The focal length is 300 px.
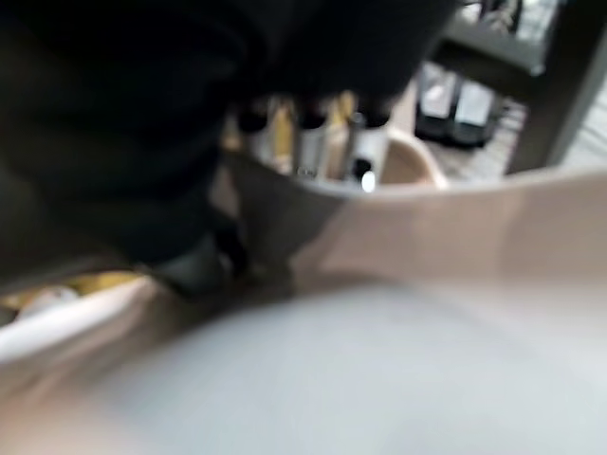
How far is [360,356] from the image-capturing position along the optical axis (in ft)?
0.29

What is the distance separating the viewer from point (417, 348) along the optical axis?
88 mm

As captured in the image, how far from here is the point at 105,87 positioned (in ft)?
0.16

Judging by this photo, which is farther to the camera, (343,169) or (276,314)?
(343,169)

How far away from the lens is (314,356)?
9.0cm

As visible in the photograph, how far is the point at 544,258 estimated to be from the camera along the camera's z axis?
97 mm

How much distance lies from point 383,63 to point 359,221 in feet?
0.17

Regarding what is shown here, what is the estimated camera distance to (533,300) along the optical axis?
0.306 ft

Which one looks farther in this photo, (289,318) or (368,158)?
(368,158)

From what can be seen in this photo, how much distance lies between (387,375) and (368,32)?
0.281 feet

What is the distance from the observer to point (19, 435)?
0.09m

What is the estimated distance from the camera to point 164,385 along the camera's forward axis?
0.09 meters

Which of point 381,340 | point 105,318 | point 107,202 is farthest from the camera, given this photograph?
point 105,318

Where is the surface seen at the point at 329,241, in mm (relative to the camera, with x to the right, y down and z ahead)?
(16, 0, 116)

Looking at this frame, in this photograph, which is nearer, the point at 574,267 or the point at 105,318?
the point at 574,267

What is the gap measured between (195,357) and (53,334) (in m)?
0.06

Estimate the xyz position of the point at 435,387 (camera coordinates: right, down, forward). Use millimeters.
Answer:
(38, 38, 79)

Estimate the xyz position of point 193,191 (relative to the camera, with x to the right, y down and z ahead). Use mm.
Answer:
(-23, -12, 71)

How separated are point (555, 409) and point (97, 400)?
0.408ft

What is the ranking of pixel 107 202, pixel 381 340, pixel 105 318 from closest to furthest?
pixel 107 202, pixel 381 340, pixel 105 318

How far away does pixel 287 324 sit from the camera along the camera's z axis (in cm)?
10.0

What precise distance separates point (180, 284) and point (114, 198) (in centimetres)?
4.0

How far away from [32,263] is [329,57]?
86mm
